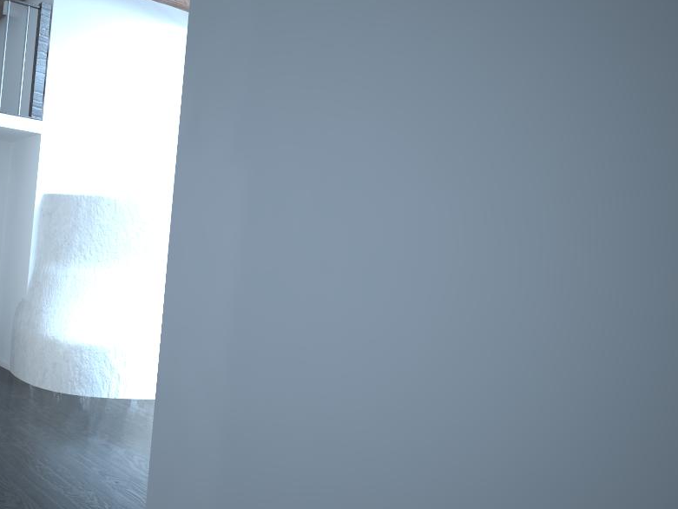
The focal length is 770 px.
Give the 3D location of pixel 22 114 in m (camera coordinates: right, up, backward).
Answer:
(-2.99, 1.32, -7.20)

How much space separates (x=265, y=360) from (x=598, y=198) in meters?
0.35

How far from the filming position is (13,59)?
758 cm

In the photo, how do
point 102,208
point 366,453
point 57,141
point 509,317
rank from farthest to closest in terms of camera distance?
1. point 57,141
2. point 102,208
3. point 366,453
4. point 509,317

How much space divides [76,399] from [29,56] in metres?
3.42

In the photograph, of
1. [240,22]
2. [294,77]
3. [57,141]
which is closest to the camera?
[294,77]

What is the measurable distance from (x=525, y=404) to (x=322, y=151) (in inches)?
11.3

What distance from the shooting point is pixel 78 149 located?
6904 mm

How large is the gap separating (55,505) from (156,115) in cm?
484

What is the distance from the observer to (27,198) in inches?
270

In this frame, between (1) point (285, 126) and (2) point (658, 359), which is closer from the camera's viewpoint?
(2) point (658, 359)

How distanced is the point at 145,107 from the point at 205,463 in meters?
6.95

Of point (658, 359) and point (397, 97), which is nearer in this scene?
point (658, 359)

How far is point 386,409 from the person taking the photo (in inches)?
22.3

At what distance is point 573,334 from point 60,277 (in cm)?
644

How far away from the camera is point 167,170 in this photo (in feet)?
24.5

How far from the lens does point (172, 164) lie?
7.49 meters

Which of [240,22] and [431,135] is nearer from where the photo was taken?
[431,135]

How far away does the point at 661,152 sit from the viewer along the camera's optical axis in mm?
420

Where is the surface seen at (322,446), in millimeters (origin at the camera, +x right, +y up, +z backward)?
(-13, -155, -622)

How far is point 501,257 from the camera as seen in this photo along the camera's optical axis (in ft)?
1.63

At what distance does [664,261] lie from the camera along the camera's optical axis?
41 cm

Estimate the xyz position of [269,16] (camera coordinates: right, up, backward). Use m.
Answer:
(-0.07, 0.23, -0.74)
